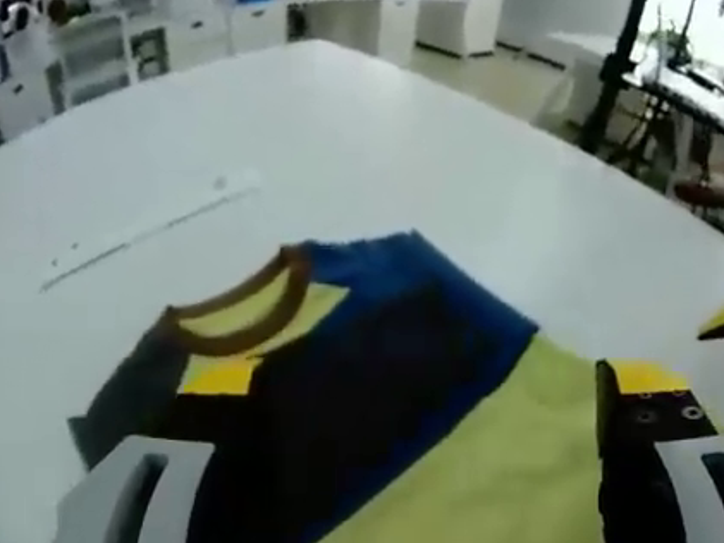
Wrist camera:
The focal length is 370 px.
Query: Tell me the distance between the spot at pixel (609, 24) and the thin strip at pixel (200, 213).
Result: about 4.55 m
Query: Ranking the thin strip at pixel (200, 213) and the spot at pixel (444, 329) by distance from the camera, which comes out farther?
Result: the thin strip at pixel (200, 213)
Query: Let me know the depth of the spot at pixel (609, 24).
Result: about 2.68 m
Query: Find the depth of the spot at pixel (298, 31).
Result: about 3.12 m
